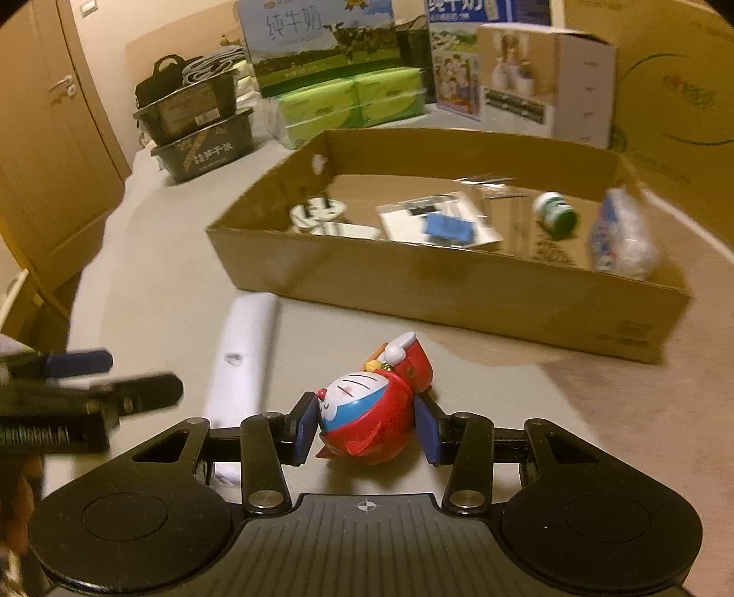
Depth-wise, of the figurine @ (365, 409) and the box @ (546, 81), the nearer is the figurine.
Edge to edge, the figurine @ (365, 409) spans 3.5 cm.
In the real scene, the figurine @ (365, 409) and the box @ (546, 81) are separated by 37.4 cm, point to point.
